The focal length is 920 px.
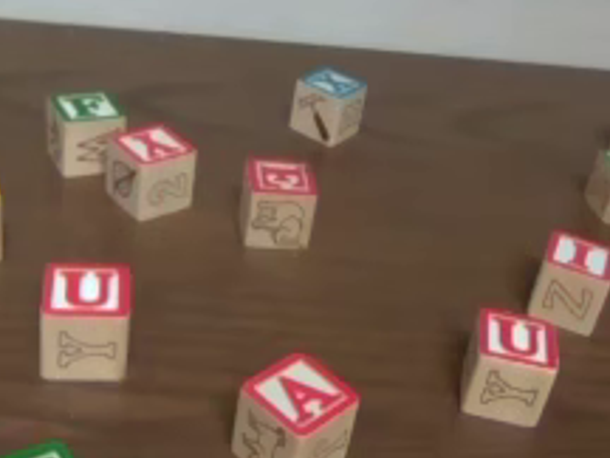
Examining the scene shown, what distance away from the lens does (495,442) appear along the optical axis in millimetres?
342

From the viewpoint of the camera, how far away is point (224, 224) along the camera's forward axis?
433mm

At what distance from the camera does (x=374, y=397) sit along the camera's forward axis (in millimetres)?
353

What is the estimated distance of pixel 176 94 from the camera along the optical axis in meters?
0.54

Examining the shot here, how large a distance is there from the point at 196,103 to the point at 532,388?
275mm

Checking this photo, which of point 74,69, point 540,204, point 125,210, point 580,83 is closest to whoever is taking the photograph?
point 125,210

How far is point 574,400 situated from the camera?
1.209 ft

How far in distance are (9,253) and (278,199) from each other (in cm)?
11.6

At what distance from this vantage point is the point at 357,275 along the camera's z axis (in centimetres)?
41.6

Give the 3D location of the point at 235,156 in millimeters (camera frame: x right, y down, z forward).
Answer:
(-36, -38, 489)

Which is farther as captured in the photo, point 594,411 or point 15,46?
point 15,46

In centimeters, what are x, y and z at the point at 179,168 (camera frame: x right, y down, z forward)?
(-5.7, -2.8, 42.2)

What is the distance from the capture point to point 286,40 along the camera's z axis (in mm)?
633

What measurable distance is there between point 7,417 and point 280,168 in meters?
0.17

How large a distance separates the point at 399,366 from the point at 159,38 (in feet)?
1.05

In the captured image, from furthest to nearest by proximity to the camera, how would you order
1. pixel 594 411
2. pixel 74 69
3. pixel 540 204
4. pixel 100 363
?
pixel 74 69 → pixel 540 204 → pixel 594 411 → pixel 100 363

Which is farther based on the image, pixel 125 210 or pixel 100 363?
pixel 125 210

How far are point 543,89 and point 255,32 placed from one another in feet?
0.67

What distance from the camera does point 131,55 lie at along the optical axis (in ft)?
1.88

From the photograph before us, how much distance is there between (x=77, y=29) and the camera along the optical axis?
59.3 cm

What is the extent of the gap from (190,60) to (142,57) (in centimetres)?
3.0

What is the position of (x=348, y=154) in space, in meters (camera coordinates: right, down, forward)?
(0.025, -0.042, 0.511)
